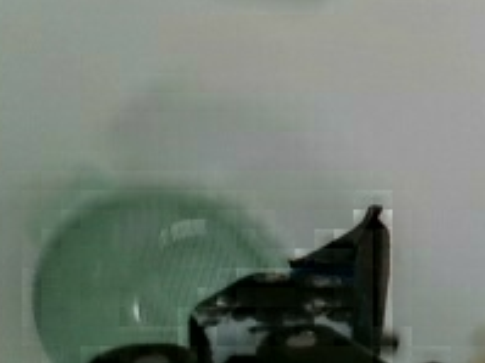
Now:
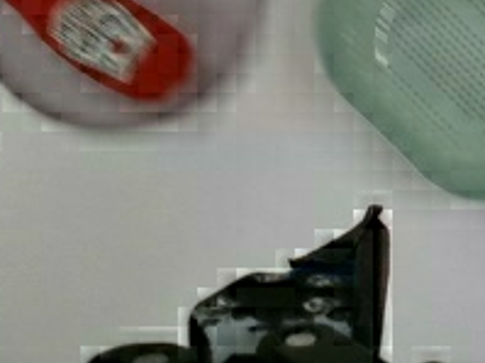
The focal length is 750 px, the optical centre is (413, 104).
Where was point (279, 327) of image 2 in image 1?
on the gripper
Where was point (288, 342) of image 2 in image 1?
on the gripper
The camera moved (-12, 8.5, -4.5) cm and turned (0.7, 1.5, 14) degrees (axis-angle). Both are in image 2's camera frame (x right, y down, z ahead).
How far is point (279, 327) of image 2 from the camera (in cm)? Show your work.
Match in image 1: it moves with the camera, so can't triangulate
Depth by eye ≈ 11.2 cm
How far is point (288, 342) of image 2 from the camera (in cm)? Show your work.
Match in image 1: it moves with the camera, so can't triangulate
Depth by eye ≈ 10.6 cm
